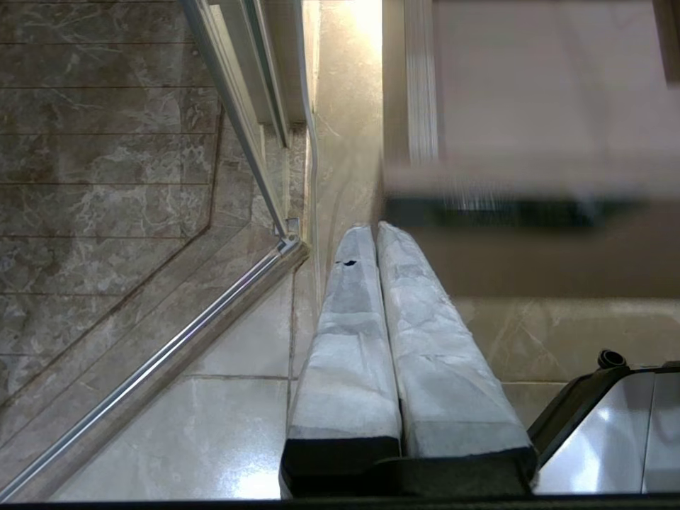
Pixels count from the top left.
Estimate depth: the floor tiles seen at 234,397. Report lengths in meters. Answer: 0.519
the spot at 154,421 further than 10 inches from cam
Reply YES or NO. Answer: YES
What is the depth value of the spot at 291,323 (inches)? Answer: 21.4
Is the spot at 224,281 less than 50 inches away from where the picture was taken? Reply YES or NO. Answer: YES
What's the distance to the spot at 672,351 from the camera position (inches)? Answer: 20.8
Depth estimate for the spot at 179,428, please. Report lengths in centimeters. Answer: 50.9
